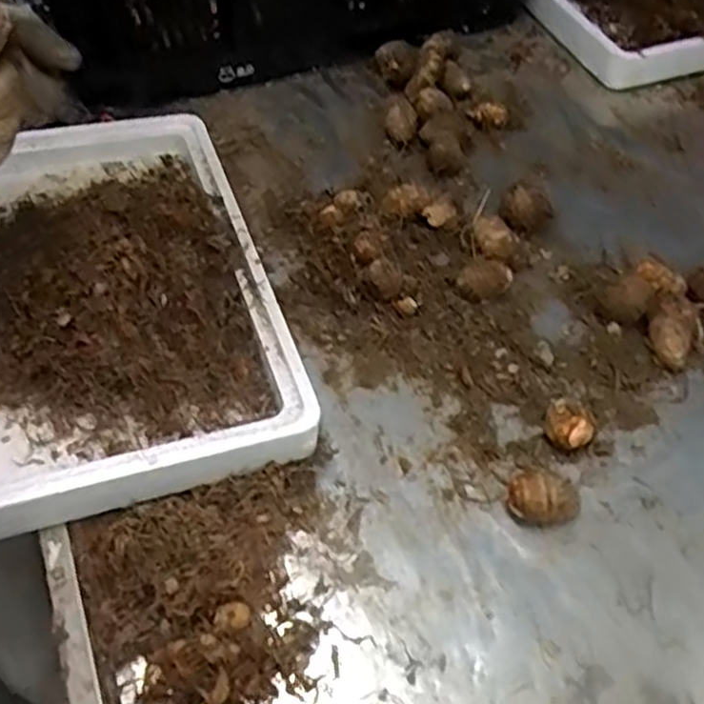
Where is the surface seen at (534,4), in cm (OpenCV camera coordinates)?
(25.2, -48.0, 102.0)

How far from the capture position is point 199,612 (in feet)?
1.67

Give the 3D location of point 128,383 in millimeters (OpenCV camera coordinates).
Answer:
(-181, 25, 598)

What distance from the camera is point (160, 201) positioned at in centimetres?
71.5

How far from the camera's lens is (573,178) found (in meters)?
0.84

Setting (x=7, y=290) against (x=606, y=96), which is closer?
(x=7, y=290)

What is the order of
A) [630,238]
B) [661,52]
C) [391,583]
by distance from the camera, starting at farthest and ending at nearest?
1. [661,52]
2. [630,238]
3. [391,583]

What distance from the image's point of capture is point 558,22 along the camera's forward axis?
994 mm

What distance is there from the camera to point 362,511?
584 millimetres

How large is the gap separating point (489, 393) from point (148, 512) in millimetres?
298

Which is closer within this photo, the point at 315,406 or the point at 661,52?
the point at 315,406

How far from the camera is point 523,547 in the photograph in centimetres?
57.0

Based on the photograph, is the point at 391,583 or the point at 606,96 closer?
the point at 391,583

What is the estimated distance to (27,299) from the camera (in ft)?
2.03

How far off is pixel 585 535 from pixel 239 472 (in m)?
0.27

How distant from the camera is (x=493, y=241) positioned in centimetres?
73.6

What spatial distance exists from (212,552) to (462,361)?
27.2 cm

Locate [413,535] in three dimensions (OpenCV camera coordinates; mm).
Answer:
(47, 140, 574)

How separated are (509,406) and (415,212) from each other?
240 millimetres

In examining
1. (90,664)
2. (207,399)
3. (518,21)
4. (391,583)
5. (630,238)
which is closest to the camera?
(90,664)

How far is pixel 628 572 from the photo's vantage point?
1.830ft

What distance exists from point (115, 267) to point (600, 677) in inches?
18.95

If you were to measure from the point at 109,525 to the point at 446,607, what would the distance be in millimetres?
253
